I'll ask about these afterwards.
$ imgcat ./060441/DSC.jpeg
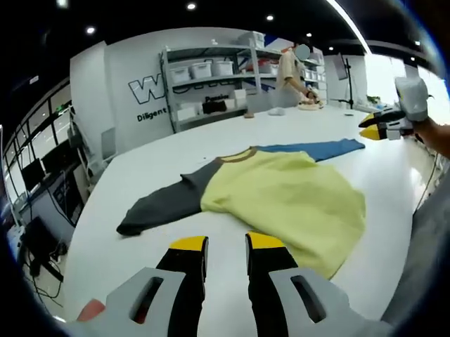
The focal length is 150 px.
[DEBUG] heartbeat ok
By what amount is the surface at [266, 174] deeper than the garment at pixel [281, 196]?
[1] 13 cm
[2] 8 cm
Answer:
2
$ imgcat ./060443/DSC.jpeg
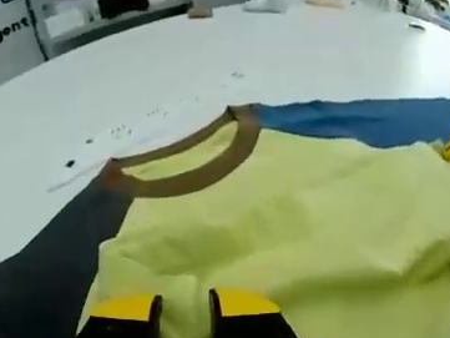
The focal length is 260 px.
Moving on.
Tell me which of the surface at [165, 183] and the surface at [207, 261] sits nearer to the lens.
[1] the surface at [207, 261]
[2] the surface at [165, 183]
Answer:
1
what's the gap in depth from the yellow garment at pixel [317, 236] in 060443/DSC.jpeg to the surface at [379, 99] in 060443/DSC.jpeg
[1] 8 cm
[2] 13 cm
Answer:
2
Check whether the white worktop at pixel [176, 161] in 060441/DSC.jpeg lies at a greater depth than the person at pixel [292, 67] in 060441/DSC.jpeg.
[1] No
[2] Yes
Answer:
1
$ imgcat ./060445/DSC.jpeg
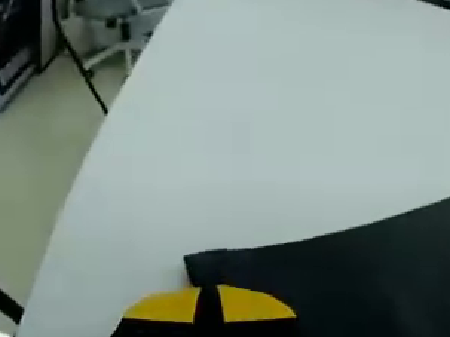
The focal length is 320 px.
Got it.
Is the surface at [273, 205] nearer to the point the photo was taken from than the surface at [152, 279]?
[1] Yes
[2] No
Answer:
2
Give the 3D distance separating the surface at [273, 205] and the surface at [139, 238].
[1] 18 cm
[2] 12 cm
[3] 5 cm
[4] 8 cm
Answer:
4
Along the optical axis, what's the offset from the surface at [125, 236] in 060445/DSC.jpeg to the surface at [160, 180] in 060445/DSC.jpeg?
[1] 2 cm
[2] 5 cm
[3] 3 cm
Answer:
3
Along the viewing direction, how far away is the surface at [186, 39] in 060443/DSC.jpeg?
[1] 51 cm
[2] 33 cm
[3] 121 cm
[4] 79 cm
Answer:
1
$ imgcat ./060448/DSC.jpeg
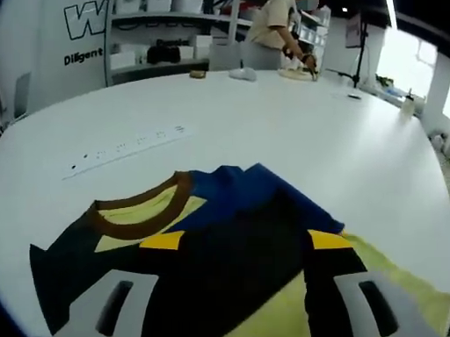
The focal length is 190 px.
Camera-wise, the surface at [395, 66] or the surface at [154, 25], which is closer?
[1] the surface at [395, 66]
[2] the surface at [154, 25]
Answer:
2
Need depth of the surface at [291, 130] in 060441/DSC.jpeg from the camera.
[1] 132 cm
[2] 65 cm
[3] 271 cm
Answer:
2
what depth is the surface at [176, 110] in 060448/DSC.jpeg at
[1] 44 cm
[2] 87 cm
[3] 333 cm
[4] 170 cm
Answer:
1
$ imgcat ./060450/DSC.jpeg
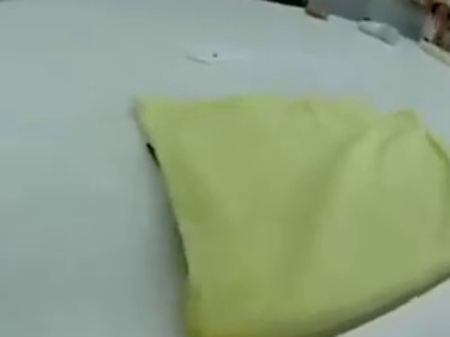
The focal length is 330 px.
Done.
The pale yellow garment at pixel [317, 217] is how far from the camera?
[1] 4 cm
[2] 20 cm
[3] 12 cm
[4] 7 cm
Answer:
2
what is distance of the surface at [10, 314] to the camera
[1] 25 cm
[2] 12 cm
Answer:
2
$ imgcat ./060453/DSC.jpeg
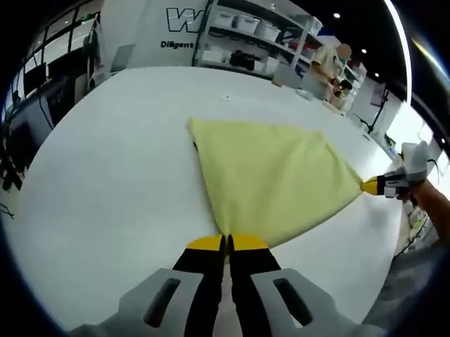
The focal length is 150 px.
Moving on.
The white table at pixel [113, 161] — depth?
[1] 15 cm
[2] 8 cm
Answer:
1
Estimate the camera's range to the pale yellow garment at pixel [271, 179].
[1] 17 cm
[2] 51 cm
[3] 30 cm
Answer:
1
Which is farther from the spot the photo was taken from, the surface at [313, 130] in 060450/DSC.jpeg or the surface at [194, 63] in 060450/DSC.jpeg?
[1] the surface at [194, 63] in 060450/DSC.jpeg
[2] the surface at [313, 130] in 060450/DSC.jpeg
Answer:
1
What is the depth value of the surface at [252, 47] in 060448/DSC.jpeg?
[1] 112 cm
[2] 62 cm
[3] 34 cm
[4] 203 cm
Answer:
1
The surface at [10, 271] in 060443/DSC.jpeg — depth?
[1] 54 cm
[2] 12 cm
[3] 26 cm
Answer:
2
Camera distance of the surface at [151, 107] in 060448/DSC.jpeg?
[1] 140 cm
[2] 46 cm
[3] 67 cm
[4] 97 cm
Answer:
2
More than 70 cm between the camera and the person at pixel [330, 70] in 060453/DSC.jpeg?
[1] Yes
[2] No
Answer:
1
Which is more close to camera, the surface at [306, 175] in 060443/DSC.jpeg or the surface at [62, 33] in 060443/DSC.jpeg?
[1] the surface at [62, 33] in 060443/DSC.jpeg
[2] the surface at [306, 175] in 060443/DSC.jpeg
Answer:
2
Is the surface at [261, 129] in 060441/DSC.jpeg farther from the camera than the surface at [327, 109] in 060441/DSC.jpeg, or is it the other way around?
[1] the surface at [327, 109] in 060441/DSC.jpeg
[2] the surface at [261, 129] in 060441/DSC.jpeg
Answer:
1
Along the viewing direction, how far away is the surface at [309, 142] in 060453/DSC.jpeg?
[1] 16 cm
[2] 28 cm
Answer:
2
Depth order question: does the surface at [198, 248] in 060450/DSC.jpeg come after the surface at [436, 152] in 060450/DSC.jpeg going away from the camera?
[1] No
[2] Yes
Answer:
1
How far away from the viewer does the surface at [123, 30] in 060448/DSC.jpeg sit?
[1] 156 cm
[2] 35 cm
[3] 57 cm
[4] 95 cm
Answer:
1
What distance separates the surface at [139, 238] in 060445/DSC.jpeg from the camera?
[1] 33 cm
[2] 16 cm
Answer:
2
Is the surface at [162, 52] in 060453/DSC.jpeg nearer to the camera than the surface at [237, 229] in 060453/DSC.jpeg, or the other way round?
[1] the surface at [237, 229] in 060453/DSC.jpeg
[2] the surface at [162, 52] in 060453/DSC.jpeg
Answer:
1
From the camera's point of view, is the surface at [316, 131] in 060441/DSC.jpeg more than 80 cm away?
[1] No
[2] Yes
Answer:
1
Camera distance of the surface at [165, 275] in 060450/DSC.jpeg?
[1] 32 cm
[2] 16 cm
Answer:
2
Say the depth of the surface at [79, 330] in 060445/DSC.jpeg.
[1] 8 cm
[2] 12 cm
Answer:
2
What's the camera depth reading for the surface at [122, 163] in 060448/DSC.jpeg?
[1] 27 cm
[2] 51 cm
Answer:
1
